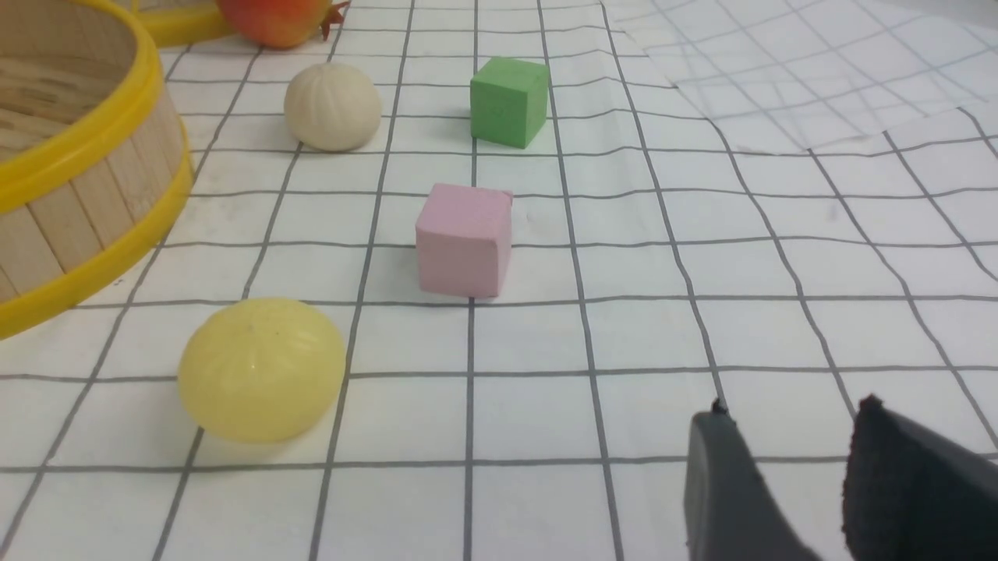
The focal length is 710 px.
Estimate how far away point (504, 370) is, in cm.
27.8
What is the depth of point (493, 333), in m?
0.29
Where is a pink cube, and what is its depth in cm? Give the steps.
Pixel: (465, 216)
Opposite edges: (457, 295), (468, 186)
Span in the image = sqrt((468 - 457)**2 + (295 - 186)**2) = 110 px
True span ~ 4.8 cm
Distance = focal length * true span / span in the image = 710 * 4.8 / 110 = 31.0 cm
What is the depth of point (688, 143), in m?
0.40
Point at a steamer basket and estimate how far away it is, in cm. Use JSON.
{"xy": [95, 158], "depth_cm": 28.7}
